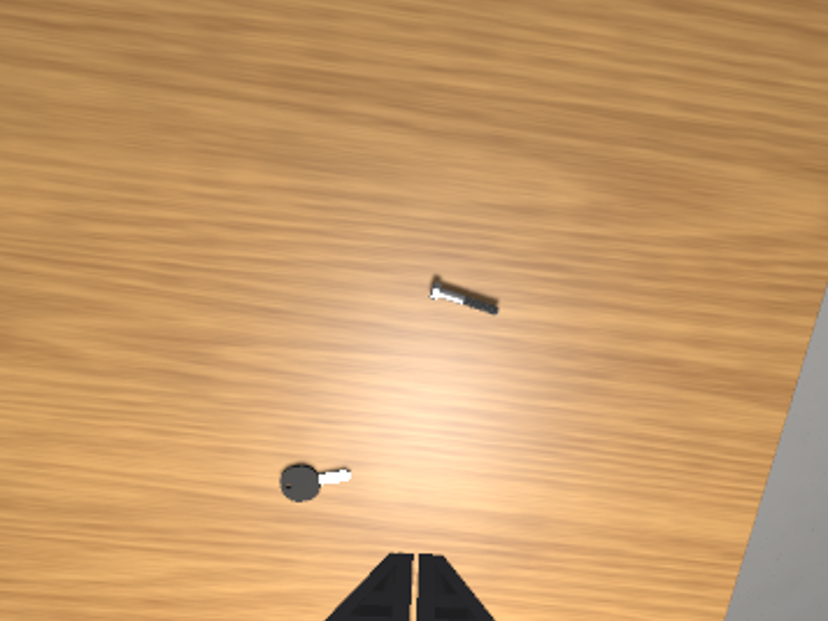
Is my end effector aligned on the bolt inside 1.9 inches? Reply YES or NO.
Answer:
YES
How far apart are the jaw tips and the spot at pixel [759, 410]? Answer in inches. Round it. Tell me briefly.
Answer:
It's 14 inches.
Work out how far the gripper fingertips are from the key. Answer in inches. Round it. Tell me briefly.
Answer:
12 inches.
